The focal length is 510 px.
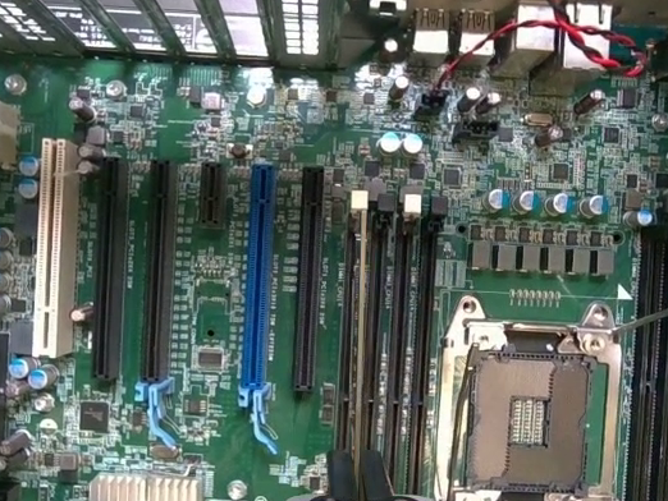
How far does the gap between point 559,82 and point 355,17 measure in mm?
86

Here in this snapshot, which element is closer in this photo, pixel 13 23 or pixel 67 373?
pixel 13 23

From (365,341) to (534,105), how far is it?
0.124 meters

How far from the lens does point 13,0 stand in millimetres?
170

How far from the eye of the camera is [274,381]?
210mm

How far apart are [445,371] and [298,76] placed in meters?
0.139

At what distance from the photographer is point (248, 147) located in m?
0.213

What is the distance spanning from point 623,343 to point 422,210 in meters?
0.104

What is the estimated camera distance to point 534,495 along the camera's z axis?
21.0cm

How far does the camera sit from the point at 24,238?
0.675ft

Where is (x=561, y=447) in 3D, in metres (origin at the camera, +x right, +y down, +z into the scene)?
(0.097, 0.084, 0.212)

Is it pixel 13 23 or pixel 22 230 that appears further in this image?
pixel 22 230

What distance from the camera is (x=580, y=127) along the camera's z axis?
0.719 ft

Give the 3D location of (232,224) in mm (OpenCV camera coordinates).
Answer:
(-43, -11, 212)

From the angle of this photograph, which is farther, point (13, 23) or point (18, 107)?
point (18, 107)

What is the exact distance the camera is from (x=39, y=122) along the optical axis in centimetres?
20.9

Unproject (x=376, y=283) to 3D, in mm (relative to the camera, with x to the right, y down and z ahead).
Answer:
(18, 14, 211)

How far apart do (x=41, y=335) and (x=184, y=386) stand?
0.196ft

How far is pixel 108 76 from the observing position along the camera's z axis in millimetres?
212

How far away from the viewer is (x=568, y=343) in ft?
0.703
